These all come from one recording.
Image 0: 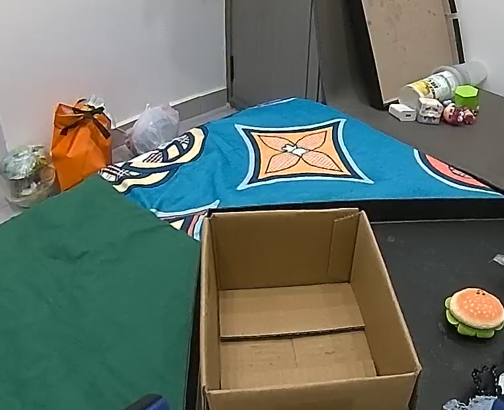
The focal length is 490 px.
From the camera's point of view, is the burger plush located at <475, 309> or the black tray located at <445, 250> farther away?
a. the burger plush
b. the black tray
b
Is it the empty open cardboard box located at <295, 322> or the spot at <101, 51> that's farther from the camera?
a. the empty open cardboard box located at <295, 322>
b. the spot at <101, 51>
b
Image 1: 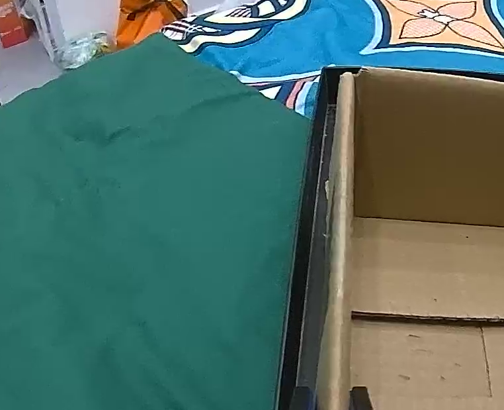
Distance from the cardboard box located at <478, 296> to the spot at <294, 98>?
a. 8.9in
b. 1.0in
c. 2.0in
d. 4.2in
a
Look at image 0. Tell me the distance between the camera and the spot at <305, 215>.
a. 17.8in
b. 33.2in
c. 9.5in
a
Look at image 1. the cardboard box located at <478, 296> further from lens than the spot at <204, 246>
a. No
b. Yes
a
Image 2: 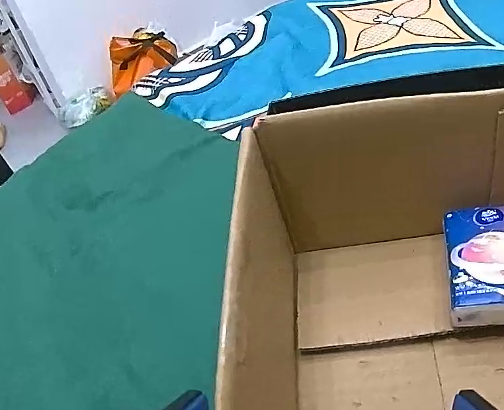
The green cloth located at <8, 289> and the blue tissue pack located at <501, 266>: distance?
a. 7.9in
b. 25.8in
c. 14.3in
c
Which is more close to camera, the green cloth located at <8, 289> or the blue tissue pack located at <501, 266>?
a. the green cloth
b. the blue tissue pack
b
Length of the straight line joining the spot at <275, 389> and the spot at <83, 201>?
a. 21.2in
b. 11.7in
b
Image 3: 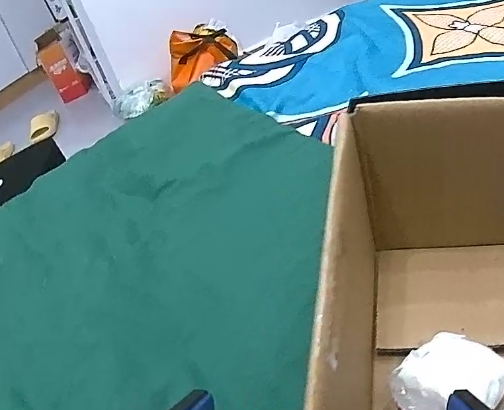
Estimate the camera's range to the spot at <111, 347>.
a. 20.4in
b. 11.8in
b
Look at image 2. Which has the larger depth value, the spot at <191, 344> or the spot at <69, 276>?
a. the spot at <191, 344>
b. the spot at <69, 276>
b
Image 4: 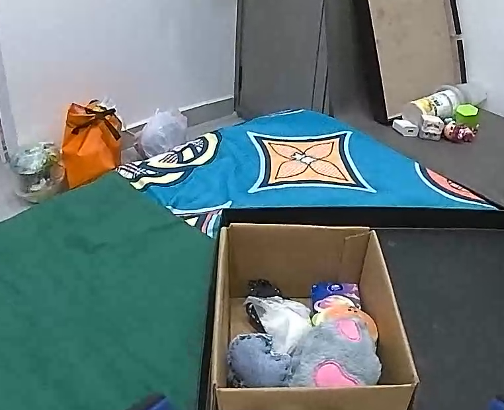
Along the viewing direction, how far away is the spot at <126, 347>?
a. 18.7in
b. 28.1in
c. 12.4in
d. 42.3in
a
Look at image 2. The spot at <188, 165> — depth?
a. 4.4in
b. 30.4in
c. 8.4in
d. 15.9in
d
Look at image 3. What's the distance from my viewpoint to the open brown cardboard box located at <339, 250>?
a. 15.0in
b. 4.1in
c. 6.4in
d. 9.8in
c
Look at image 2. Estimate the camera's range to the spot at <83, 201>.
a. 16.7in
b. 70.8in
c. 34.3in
a
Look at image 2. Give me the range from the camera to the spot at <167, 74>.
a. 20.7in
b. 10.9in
a
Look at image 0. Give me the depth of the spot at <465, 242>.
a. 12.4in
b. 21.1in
b
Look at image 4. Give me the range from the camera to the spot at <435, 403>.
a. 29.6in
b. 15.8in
b
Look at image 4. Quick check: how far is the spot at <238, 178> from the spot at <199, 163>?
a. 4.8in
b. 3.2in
b
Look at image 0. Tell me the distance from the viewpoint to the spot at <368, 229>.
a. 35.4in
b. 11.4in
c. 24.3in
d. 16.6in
d
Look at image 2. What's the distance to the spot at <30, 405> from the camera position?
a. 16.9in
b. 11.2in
b
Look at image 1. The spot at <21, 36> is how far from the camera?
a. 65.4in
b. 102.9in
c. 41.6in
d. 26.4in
a
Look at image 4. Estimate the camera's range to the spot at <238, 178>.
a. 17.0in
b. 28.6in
b
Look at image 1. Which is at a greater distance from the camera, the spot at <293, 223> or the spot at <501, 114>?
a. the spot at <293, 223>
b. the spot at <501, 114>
a
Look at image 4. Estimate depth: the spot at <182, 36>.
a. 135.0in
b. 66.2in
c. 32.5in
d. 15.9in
b
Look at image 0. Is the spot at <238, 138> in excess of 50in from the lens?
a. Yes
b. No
b
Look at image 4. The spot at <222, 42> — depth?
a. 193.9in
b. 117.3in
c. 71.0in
c
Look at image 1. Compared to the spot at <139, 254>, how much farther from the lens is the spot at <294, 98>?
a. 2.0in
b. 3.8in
b
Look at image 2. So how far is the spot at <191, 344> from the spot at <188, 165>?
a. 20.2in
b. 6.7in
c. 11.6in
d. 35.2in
b
